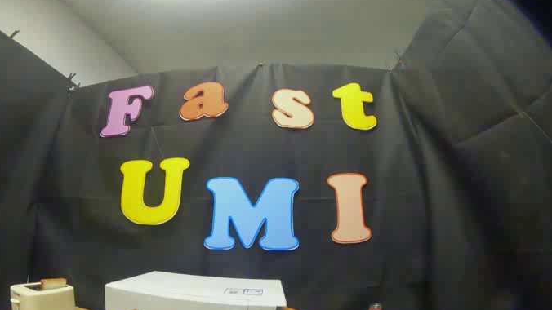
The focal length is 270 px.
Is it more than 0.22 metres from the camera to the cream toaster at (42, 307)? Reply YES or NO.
YES.
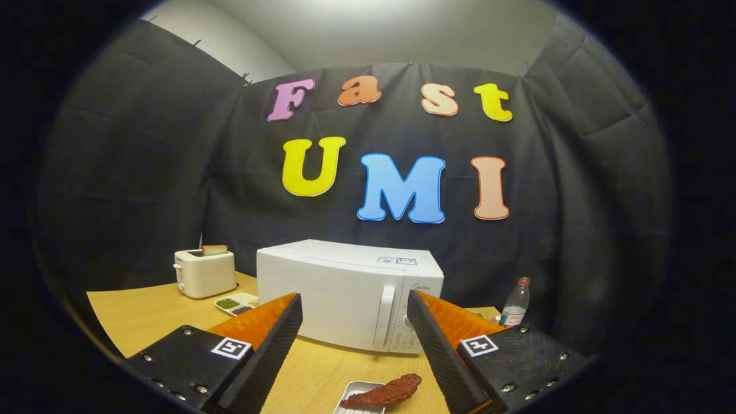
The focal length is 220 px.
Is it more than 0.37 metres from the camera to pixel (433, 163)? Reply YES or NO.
YES.
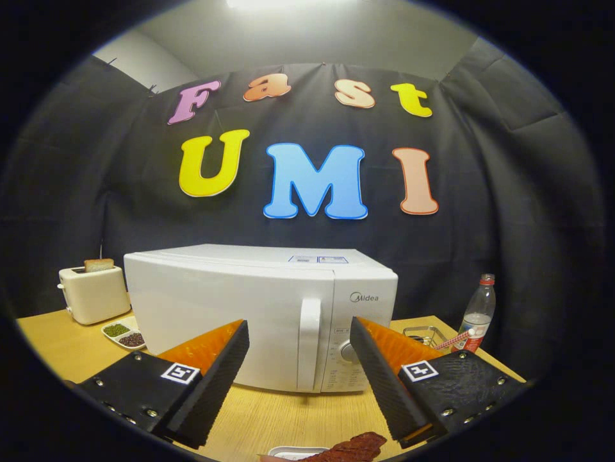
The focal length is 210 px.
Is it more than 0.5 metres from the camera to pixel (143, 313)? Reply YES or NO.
NO.
